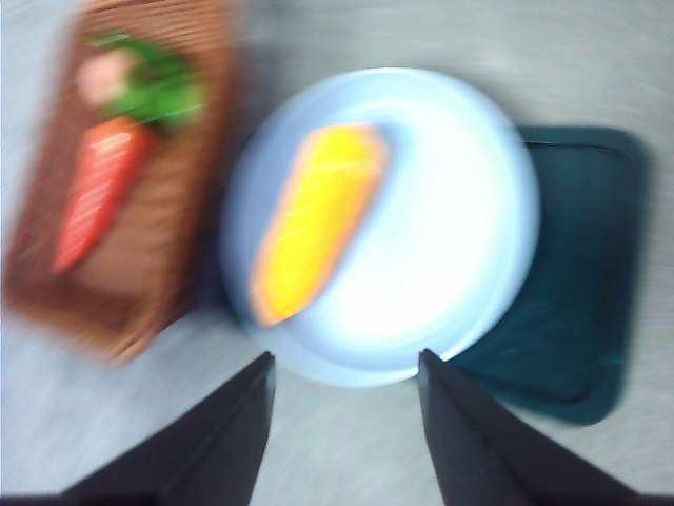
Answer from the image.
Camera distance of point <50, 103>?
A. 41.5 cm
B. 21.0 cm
A
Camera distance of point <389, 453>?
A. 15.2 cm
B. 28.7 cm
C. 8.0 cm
B
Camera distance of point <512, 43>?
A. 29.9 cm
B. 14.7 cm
A
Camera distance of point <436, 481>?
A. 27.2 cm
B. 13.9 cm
A
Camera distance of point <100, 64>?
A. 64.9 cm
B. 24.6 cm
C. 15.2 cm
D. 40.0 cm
D
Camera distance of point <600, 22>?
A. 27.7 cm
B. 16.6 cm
A
